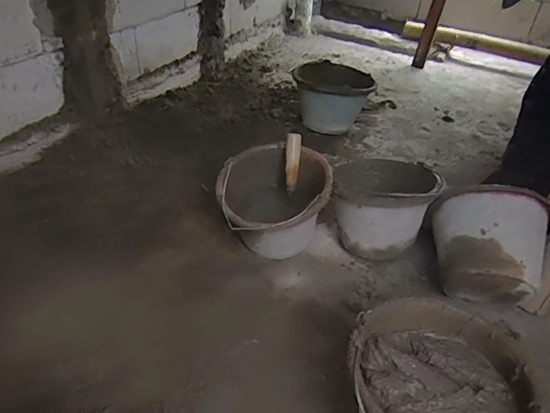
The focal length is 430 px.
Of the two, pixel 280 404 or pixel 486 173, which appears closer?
pixel 280 404

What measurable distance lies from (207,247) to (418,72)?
1.629 meters

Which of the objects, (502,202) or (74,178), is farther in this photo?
(74,178)

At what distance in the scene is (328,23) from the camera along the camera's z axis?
244.4cm

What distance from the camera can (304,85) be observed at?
1370 mm

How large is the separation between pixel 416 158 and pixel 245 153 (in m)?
0.647

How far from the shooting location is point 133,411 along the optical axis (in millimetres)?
625

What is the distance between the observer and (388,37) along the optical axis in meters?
2.407

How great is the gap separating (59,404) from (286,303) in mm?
400

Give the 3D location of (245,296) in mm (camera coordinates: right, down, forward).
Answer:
(-55, 170, 815)

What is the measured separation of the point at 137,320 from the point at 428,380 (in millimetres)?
478

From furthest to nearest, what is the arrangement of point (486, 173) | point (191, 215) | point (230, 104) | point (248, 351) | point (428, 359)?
point (230, 104) > point (486, 173) > point (191, 215) > point (248, 351) > point (428, 359)

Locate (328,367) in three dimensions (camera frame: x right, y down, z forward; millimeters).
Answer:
(90, 269, 722)

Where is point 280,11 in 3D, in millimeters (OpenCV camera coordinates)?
(29, -1011, 2231)

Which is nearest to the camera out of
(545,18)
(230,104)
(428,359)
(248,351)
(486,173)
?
(428,359)

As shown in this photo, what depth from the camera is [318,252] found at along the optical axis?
94.2 cm

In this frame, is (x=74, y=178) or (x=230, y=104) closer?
(x=74, y=178)

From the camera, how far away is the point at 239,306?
796mm

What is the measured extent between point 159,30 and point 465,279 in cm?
119.9

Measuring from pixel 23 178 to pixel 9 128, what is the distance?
0.490ft

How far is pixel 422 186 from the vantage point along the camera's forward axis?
950mm

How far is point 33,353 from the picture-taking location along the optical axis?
69.5cm

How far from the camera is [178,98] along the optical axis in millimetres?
1457
